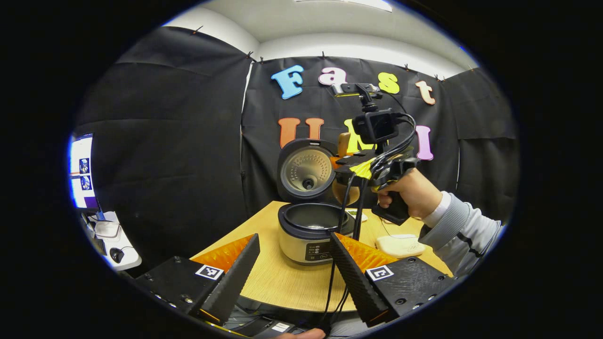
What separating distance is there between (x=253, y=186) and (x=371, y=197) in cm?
81.2

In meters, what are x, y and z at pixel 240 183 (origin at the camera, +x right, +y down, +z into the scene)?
(-0.424, 0.097, 0.997)

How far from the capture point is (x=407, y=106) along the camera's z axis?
2.629 feet

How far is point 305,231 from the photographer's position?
0.341m

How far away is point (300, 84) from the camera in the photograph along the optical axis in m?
0.935

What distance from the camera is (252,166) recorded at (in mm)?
1003

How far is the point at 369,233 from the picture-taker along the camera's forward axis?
51.6 centimetres

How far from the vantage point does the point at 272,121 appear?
0.971m

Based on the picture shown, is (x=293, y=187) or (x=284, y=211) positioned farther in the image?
(x=293, y=187)

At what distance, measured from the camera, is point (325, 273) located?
1.007 ft

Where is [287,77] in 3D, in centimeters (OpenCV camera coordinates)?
(-10.0, -81.3, 93.2)

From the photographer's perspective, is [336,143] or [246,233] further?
[336,143]

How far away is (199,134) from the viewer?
69.9cm

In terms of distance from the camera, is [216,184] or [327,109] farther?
[327,109]

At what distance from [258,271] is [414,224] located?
71.2cm

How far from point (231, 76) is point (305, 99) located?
581mm

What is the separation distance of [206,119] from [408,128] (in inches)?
52.10
